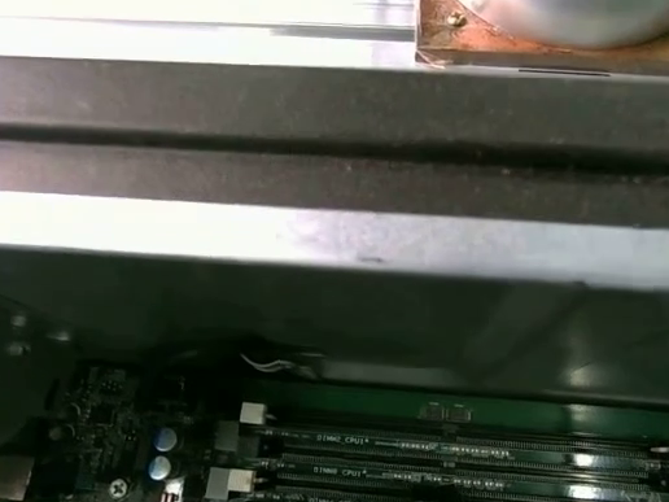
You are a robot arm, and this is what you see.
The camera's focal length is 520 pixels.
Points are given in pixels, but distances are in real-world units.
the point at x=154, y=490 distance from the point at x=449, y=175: 17.4 cm.
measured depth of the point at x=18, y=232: 4.5 cm.
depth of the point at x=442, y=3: 25.9 cm.
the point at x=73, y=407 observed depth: 18.9 cm.
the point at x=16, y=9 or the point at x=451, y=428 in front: The point at x=451, y=428.
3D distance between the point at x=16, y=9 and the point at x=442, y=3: 22.3 cm.
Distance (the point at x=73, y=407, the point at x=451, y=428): 13.6 cm.
